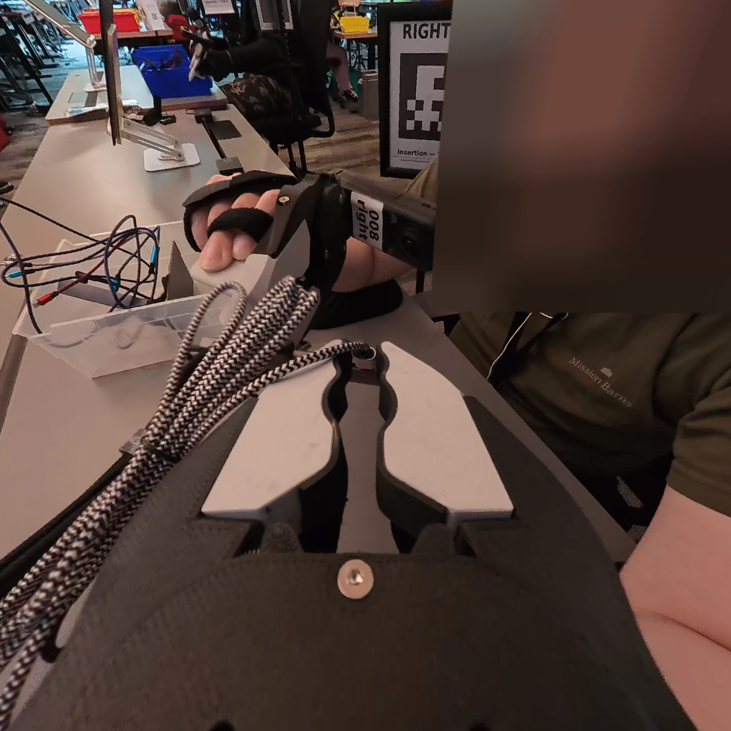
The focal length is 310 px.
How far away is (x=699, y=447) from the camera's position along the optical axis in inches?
8.74

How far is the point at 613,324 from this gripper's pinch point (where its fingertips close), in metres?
0.260

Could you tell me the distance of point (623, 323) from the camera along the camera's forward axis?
0.267 m

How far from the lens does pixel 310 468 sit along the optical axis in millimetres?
72

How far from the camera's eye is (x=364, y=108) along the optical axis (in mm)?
3613

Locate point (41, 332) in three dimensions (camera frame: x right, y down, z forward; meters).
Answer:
(-0.381, -0.039, 0.361)

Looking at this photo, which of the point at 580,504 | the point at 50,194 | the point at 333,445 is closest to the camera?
the point at 333,445

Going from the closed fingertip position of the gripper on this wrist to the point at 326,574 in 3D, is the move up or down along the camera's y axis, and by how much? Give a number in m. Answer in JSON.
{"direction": "down", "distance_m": 0.044}

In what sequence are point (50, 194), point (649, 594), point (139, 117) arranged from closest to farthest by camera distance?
point (649, 594) → point (50, 194) → point (139, 117)

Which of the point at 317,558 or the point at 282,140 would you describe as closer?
the point at 317,558

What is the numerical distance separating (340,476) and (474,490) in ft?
0.109

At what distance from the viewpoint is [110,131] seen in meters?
0.874

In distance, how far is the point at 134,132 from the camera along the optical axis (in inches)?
37.82

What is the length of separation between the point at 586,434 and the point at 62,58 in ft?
26.796

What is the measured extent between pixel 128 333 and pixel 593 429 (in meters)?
0.558

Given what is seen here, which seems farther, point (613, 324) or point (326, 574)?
point (613, 324)

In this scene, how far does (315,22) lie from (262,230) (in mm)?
2260

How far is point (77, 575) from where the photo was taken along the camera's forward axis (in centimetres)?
9.4

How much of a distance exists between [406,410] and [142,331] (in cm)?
42.3

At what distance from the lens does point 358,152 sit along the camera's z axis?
298.2 centimetres

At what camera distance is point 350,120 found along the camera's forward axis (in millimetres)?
3645

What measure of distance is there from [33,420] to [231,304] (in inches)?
16.66

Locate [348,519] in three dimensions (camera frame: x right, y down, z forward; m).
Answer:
(-0.017, 0.154, 0.308)

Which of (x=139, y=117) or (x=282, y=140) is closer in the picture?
(x=139, y=117)

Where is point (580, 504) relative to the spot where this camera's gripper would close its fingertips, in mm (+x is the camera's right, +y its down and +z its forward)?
(221, 152, 171)

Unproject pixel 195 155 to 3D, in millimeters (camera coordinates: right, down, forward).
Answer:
(-584, -724, 1056)

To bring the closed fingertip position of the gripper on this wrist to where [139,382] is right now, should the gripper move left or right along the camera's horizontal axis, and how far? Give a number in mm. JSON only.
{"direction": "left", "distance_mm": 307}
